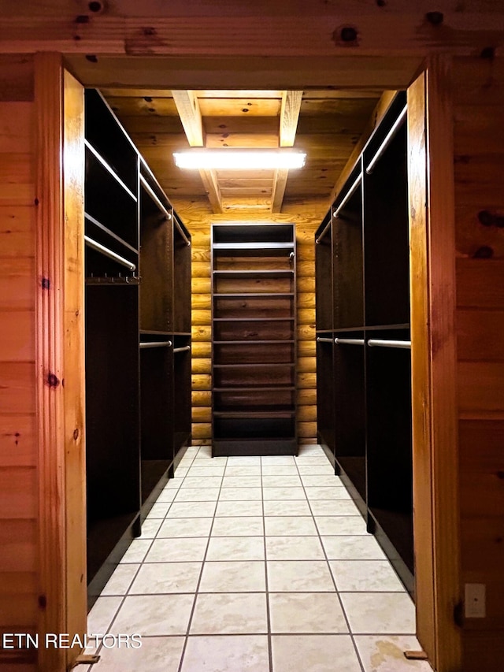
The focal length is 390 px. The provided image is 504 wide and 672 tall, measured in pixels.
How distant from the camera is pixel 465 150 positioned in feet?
4.08

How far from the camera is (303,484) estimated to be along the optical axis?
2.85 metres

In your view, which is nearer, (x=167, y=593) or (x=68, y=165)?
(x=68, y=165)

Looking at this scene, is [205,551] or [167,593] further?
[205,551]

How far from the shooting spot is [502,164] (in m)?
1.24

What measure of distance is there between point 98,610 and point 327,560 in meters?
1.01

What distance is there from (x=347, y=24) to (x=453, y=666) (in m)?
2.01

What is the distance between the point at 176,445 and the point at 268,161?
2.36 m

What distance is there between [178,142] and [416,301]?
2.42 meters

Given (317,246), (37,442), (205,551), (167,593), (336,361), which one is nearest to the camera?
(37,442)

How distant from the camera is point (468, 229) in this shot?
1.24 meters

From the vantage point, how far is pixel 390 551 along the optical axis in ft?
5.95

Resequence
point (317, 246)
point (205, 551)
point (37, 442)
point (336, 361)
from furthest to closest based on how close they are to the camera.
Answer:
point (317, 246)
point (336, 361)
point (205, 551)
point (37, 442)

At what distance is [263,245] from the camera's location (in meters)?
3.69

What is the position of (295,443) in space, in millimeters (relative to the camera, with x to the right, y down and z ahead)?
(398, 982, 3586)

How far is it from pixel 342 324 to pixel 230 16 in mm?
2156

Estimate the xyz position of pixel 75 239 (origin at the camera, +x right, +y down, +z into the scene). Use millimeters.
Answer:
(-596, -325, 1335)

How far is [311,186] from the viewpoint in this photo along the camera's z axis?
3.80 m

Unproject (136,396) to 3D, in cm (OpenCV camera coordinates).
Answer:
(-64, 34, 218)

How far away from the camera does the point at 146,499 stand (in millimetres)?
2348

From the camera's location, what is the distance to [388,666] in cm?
125

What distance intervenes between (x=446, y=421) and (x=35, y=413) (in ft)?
4.23

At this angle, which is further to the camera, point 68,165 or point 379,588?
point 379,588
